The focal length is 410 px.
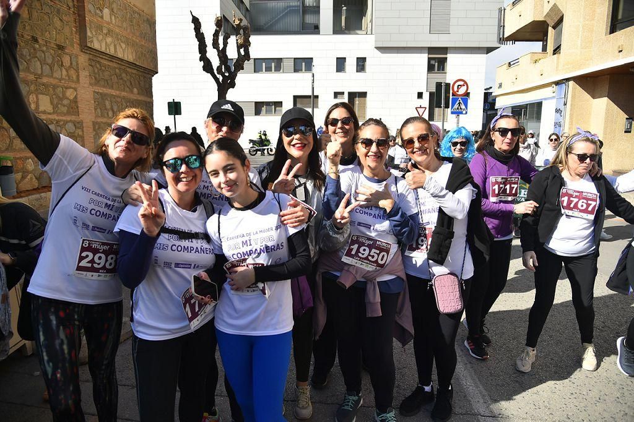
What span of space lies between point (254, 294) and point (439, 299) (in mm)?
1266

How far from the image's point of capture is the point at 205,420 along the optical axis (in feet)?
9.21

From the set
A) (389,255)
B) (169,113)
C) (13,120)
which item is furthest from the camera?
(169,113)

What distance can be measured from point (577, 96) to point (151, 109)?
57.7 feet

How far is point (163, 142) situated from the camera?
235cm

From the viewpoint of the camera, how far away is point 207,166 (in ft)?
7.46

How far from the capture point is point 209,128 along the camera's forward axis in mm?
3078

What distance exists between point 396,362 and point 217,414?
1667 millimetres

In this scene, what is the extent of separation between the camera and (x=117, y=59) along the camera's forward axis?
728 centimetres

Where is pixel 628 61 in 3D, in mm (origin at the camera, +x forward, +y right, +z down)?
(14109, 10704, -5144)

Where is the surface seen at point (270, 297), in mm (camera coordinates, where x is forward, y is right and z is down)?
(2305, -259, 489)

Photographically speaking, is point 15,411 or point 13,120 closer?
point 13,120

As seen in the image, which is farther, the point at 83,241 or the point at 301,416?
the point at 301,416

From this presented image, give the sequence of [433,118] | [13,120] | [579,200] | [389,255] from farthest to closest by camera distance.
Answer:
1. [433,118]
2. [579,200]
3. [389,255]
4. [13,120]

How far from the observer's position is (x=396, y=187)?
277 centimetres

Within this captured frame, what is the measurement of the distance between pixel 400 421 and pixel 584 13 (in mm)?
20637

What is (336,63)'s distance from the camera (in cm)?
3847

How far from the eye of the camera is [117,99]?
745 centimetres

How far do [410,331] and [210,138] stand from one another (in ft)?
6.75

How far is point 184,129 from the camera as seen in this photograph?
38.7m

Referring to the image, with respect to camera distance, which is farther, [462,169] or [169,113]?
[169,113]

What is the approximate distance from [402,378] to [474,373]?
0.64 meters

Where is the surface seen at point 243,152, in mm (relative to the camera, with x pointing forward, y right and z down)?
(2361, -426, -337)
